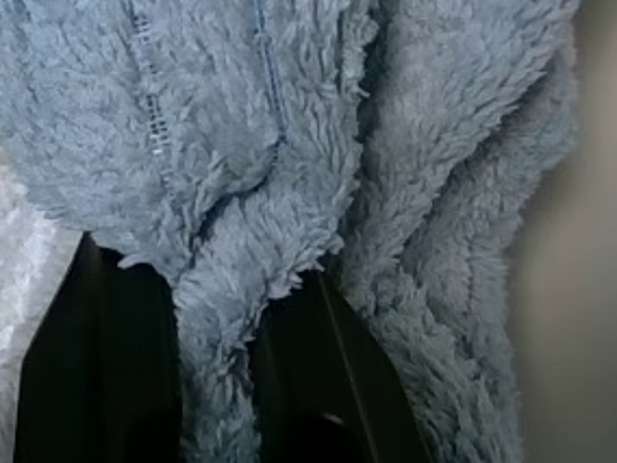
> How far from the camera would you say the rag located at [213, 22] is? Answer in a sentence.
Relative to the camera, the rag located at [213, 22] sits at a depth of 0.104m.
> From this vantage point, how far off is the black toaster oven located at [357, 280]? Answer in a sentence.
I can't tell, because I don't see any black toaster oven.
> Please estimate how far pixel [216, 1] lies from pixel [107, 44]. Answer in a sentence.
The Euclidean distance from pixel [216, 1] to pixel [107, 44] measures 0.014m.
